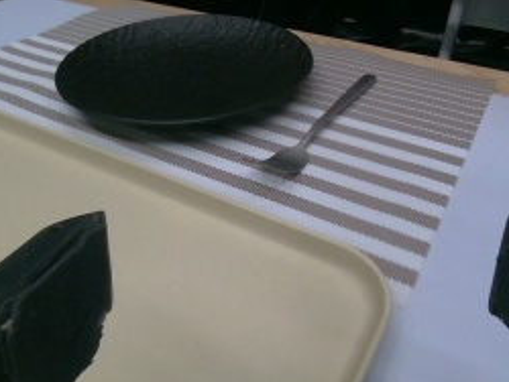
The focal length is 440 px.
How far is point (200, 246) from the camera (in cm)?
23.6
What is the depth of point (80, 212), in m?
0.257
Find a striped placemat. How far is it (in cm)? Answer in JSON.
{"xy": [369, 196], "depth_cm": 26.9}
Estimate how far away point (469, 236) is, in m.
0.243
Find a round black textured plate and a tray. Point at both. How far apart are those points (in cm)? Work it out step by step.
Round black textured plate: at (182, 70), depth ≈ 38.5 cm
Tray: at (249, 317), depth ≈ 20.3 cm
Offset in the image plane ≈ 18.2 cm
Depth offset = 38.5 − 20.3 = 18.2 cm
Total distance = √(offset in the image plane² + depth offset²) = √(18.2² + 18.2²) = 25.7 cm
